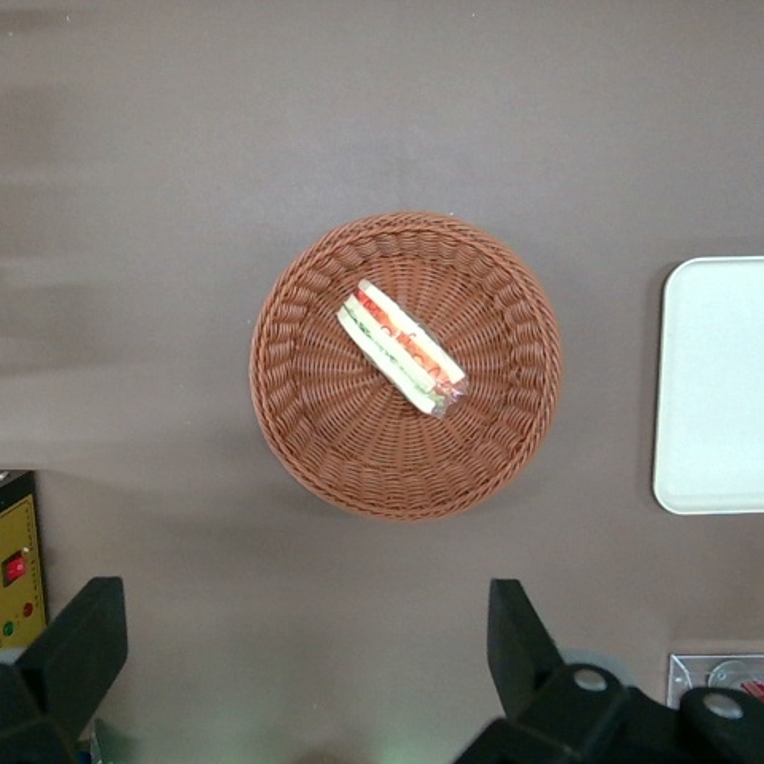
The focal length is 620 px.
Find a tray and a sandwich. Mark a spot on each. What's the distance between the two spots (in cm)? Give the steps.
Tray: pixel (760, 384), depth ≈ 62.7 cm
Sandwich: pixel (401, 349), depth ≈ 53.5 cm
Offset in the image plane ≈ 37.4 cm
Depth offset = 62.7 - 53.5 = 9.2 cm
Distance = sqrt(offset in the image plane^2 + depth offset^2) = sqrt(37.4^2 + 9.2^2) = 38.5 cm
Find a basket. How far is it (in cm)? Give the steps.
Location: (307, 414)
Opposite edges: (250, 366), (561, 366)
Apparent size = 561 - 250 = 311 px
Real size ≈ 28.9 cm
Distance = focal length * real size / apparent size = 620 * 28.9 / 311 = 57.6 cm
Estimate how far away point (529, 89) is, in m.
0.585
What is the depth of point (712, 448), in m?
0.639
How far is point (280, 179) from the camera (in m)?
0.603
